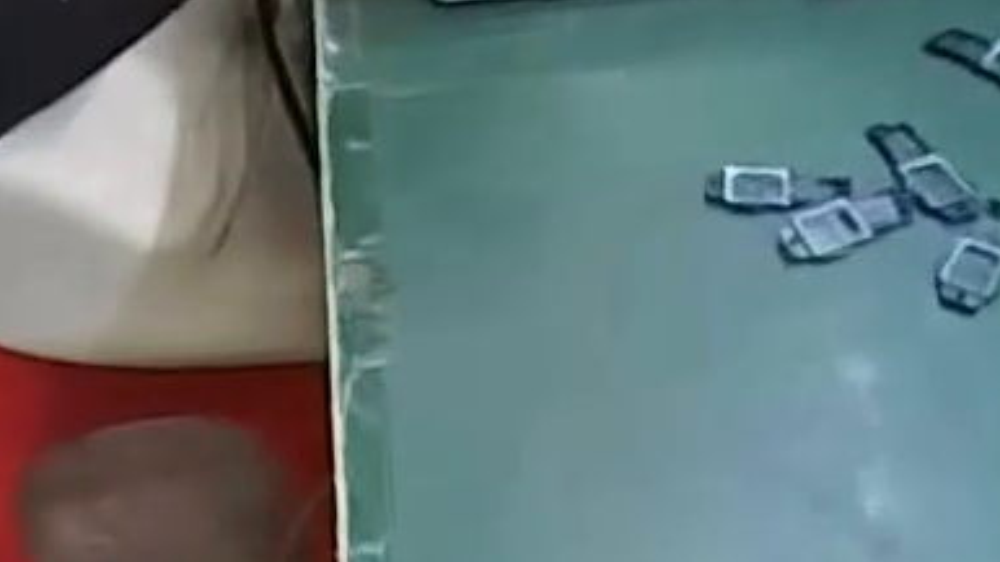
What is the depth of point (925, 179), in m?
0.42
